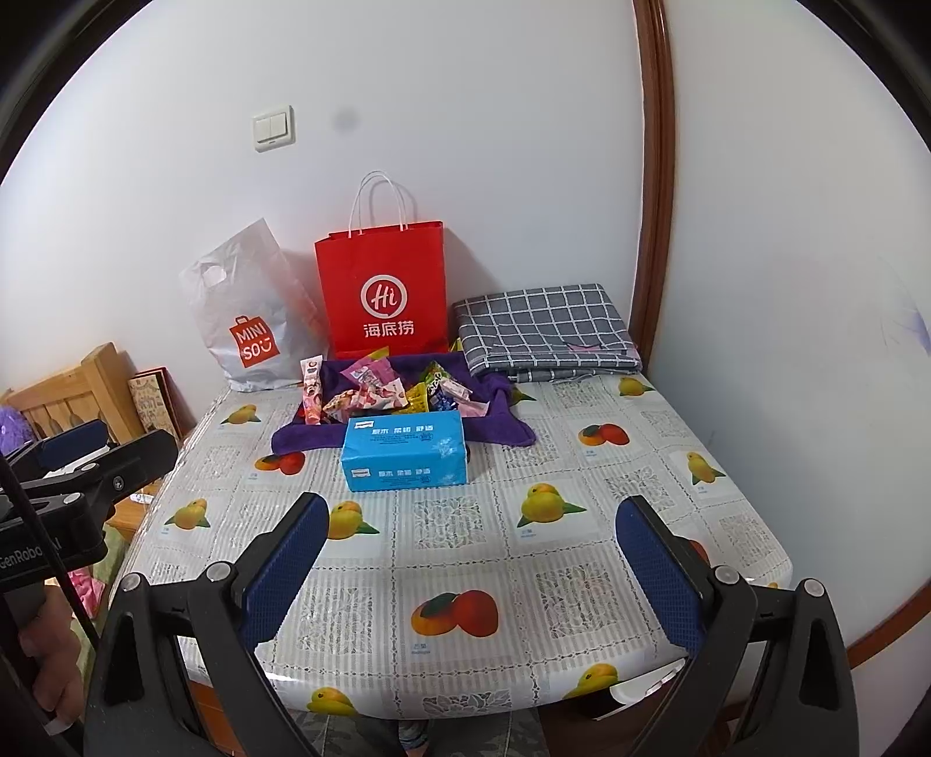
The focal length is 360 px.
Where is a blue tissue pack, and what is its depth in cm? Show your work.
Location: (408, 450)
Opposite edges: (341, 455), (465, 447)
Size in the image = sqrt((465 - 341)^2 + (455 - 447)^2) = 124 px
True size: about 15.3 cm
Depth = focal length * true size / size in the image = 360 * 15.3 / 124 = 44.4 cm
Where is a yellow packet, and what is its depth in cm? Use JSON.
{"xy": [415, 395], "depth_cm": 52.3}
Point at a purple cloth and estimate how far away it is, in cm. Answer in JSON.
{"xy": [499, 427], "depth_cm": 51.0}
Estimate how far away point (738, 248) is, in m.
0.47
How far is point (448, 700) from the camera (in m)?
0.23
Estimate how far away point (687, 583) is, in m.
0.07
